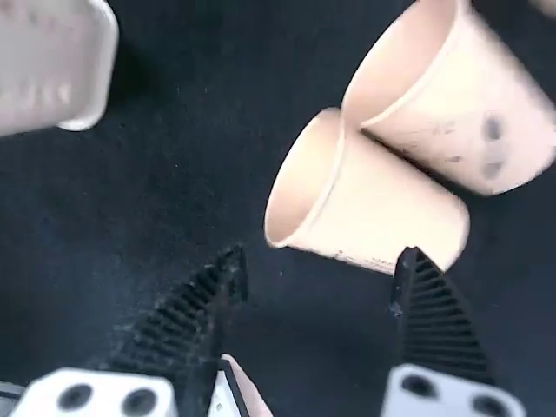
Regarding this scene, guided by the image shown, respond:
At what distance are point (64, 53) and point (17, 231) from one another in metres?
0.119

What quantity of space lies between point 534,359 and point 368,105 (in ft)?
0.756

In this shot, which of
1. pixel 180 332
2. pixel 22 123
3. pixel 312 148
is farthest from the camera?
pixel 312 148

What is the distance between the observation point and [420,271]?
0.365 feet

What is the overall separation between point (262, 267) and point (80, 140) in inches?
5.28

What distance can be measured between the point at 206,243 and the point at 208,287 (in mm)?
143

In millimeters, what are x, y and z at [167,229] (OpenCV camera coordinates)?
(-66, 17, 247)

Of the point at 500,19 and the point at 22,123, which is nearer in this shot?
the point at 22,123

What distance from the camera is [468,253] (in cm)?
26.6

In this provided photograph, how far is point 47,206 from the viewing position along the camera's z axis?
23.8 cm

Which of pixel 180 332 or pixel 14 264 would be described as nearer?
pixel 180 332

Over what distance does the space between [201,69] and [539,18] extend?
0.203m

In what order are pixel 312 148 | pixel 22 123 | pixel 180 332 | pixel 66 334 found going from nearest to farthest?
pixel 180 332 → pixel 22 123 → pixel 312 148 → pixel 66 334

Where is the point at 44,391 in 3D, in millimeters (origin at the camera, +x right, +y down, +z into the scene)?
(-43, 35, 73)

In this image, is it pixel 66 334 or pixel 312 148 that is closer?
pixel 312 148

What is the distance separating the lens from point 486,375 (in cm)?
7.9

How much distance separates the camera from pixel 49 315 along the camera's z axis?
0.256m

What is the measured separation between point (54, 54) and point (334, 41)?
145 mm

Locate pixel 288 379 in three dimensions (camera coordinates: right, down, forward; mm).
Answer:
(11, 124, 279)

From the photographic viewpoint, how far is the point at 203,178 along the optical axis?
0.791 ft

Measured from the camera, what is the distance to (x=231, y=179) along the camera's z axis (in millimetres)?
242

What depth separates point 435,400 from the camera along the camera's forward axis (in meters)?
0.072

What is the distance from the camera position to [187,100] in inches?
9.07
